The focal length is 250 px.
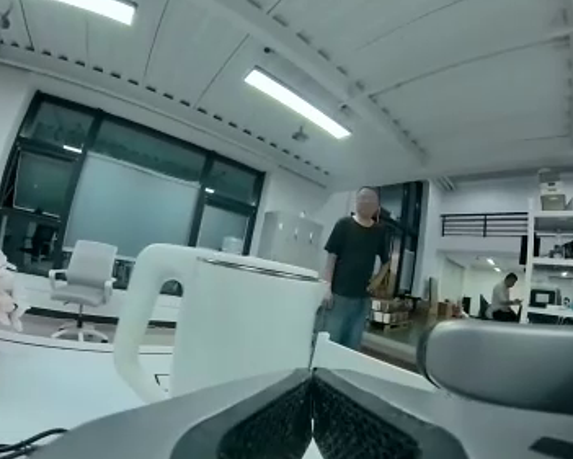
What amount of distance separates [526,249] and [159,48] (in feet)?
14.111

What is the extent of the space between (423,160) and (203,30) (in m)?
2.998

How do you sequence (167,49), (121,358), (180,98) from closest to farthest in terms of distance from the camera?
(121,358) → (167,49) → (180,98)

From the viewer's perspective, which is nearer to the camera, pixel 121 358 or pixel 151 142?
pixel 121 358

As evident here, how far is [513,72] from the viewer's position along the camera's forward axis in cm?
137.1

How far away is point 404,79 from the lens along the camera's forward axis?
1.933m

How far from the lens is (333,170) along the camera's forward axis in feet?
14.256

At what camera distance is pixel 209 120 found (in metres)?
3.268

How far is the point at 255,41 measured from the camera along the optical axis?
190.6 centimetres

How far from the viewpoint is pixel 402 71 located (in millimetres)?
1853

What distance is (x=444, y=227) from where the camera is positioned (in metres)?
6.428

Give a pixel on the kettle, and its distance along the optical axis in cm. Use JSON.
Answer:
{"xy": [227, 325], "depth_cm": 17.9}

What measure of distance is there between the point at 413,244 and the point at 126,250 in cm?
677.5

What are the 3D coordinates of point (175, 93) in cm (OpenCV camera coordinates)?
(-140.8, -171.0, 282.1)

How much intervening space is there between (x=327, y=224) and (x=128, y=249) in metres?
3.350

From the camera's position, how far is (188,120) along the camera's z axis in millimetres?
3103

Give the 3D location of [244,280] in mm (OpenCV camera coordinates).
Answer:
(-33, 39, 187)

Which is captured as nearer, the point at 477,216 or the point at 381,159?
the point at 381,159
